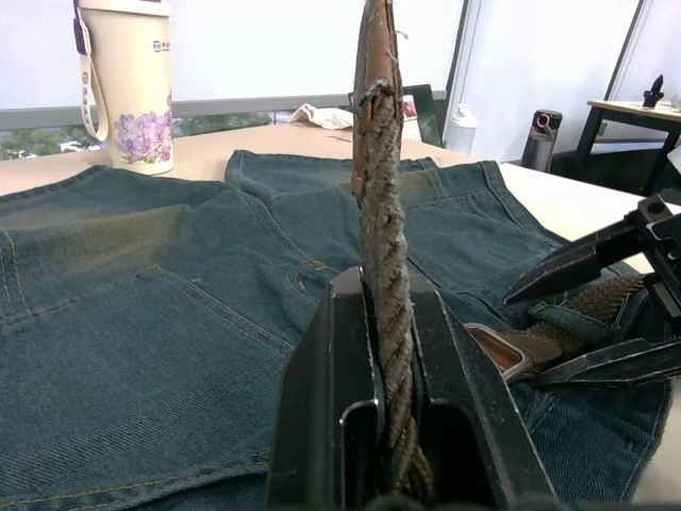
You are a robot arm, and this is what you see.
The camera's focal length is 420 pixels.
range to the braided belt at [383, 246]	7 centimeters
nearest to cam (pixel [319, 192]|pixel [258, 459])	pixel [258, 459]
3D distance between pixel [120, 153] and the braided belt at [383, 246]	46 centimeters
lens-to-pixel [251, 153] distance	52 centimeters
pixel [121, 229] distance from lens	30 centimeters
